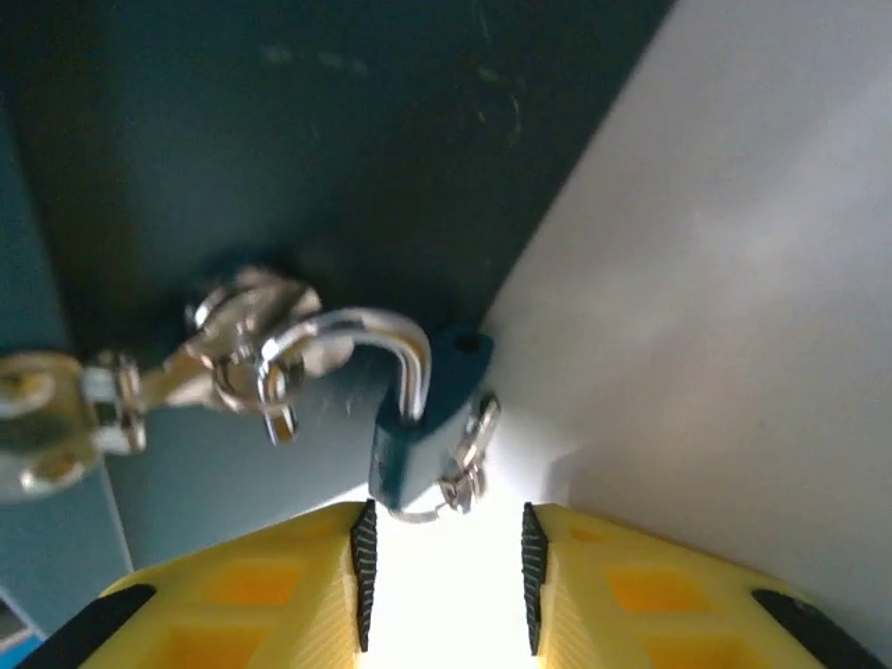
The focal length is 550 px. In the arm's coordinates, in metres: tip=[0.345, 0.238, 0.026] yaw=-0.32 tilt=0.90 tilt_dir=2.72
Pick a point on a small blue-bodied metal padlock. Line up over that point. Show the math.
Small blue-bodied metal padlock: pixel (413, 456)
Spot straight below the gripper: (515, 494)
Offset right in the picture ≈ -0.003 m
Offset up in the picture ≈ 0.016 m
Picture right, in the arm's axes = (cos(yaw), sin(yaw)) = (cos(-0.32), sin(-0.32)) = (0.949, -0.315)
Picture up, in the arm's axes = (-sin(yaw), cos(yaw)) = (0.315, 0.949)
Move = offset right × picture right + offset up × picture up = -0.003 × (0.949, -0.315) + 0.016 × (0.315, 0.949) = (0.002, 0.016) m
Target = tip + move = (0.345, 0.238) + (0.002, 0.016) = (0.347, 0.254) m
Length of the move = √(0.002² + 0.016²) = 0.016 m
Lined up to begin with (within 0.02 m)? 0.016 < 0.02, so yes
